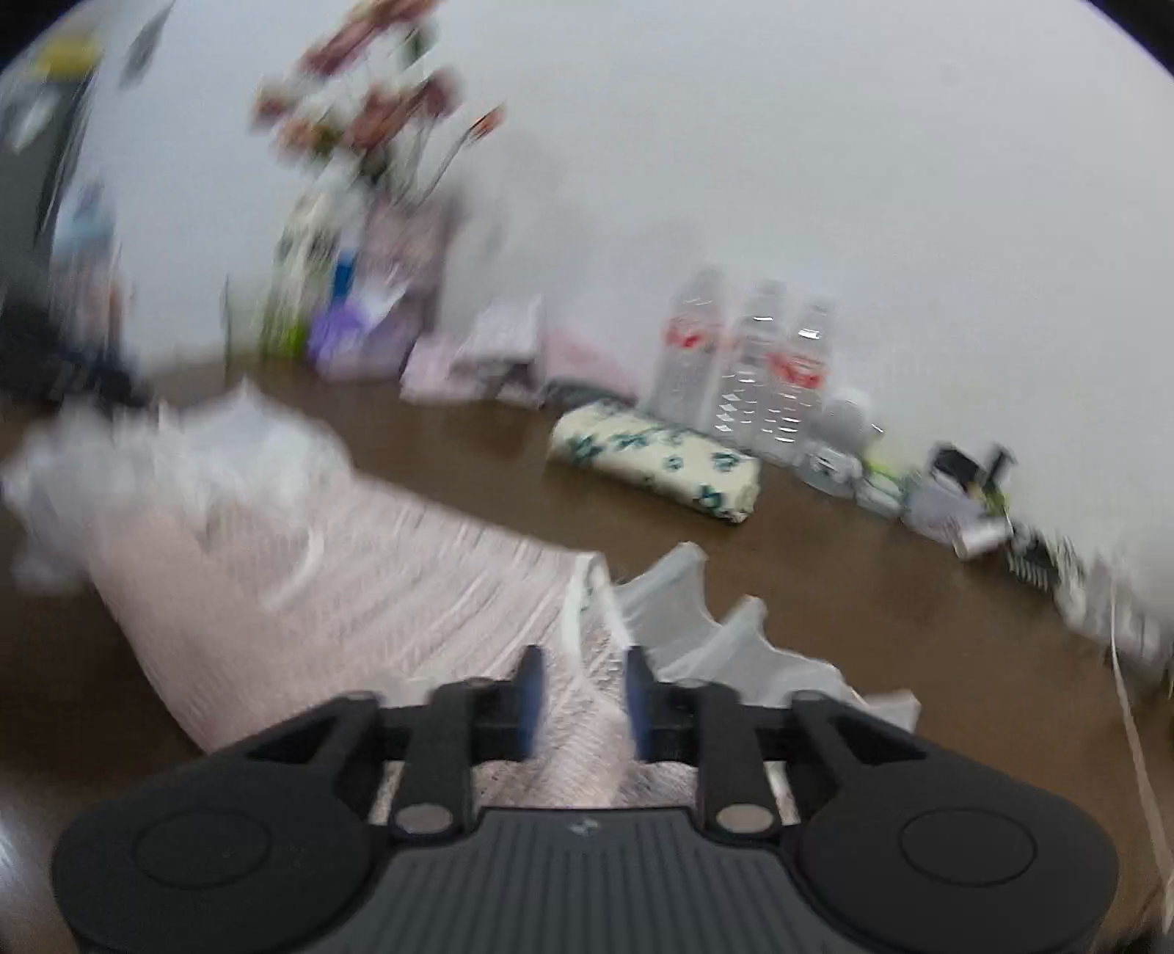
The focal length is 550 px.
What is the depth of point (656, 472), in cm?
46.6
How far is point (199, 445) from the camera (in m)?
0.328
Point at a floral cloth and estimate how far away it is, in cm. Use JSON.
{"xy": [674, 461], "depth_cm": 46.5}
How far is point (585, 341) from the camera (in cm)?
75.6
